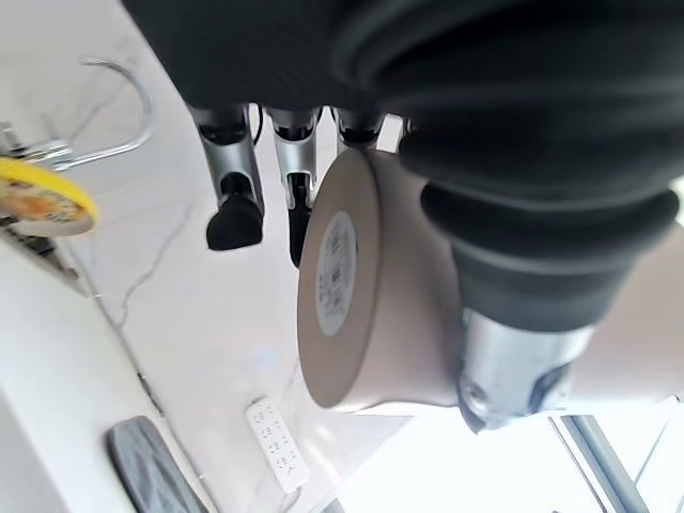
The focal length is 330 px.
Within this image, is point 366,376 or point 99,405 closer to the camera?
point 366,376

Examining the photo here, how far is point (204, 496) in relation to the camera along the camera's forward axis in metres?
0.678

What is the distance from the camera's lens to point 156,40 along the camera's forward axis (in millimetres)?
64

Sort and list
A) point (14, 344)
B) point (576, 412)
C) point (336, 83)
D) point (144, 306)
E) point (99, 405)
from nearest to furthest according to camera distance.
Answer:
point (336, 83) < point (576, 412) < point (14, 344) < point (99, 405) < point (144, 306)

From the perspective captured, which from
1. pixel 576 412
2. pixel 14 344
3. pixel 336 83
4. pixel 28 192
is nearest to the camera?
pixel 336 83

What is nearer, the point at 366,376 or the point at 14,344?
the point at 366,376

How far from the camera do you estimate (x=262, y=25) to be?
0.184ft

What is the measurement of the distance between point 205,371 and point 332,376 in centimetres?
77.1

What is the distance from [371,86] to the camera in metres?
0.061

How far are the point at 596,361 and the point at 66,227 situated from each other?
0.702m

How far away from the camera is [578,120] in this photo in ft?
0.143

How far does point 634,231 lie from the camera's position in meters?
0.050

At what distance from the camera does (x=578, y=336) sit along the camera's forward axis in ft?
0.218

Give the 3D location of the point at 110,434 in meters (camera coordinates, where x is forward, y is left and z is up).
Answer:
(0.362, 0.259, -0.175)

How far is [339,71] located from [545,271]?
0.053 metres

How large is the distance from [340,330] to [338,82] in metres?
0.063

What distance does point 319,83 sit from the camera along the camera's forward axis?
0.070 meters

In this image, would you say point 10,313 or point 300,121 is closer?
point 300,121

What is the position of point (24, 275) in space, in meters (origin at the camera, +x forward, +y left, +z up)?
(0.392, 0.385, 0.000)

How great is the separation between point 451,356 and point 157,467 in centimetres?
51.1

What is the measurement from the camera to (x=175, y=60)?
6.8 centimetres

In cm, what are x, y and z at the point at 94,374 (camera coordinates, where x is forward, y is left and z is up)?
(43.8, 33.4, -13.2)
